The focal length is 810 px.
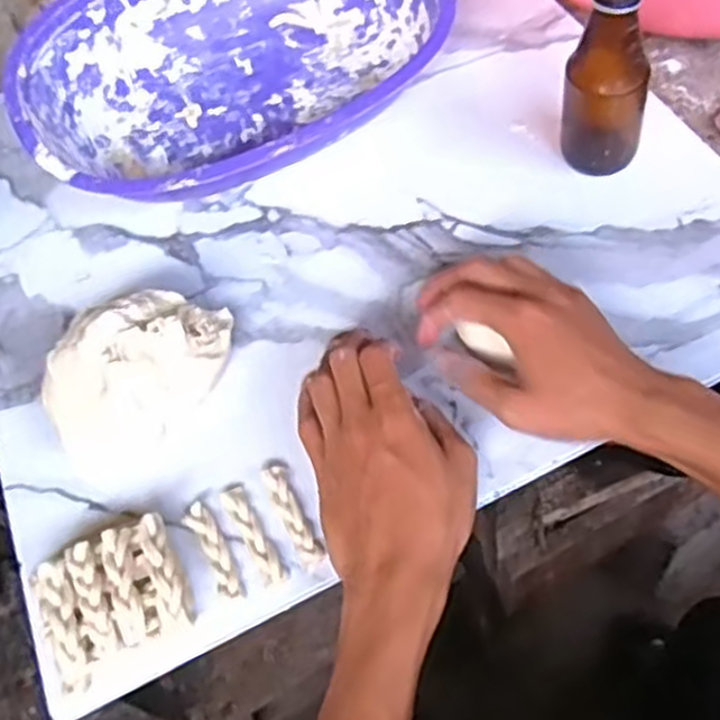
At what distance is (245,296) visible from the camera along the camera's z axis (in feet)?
1.72

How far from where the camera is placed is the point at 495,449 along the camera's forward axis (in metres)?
0.45

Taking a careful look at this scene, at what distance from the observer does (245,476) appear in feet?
1.51

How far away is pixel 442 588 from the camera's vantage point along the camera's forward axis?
386 millimetres

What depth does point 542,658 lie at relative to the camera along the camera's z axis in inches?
44.19

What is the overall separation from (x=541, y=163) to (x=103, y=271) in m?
0.31

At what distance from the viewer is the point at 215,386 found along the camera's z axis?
48.9 centimetres

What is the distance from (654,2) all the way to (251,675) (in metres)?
0.77

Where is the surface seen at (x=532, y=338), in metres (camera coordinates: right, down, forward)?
(0.089, -0.011, 0.415)

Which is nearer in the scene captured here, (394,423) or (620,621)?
(394,423)

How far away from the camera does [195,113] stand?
0.60 meters

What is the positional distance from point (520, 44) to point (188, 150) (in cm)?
27.0

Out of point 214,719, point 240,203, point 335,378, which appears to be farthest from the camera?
point 214,719

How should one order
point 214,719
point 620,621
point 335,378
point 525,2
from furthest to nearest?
point 620,621 > point 214,719 > point 525,2 > point 335,378

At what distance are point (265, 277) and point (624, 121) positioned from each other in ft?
0.83

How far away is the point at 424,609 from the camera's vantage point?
37.9cm

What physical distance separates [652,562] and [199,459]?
0.91 m

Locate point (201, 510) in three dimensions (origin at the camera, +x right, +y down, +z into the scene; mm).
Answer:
(-85, 81, 448)

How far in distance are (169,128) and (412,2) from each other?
0.20m

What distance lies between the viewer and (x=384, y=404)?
419 mm

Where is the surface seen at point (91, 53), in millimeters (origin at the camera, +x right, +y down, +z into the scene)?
(-198, -227, 599)

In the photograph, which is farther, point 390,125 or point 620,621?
point 620,621

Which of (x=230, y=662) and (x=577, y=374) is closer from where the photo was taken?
(x=577, y=374)
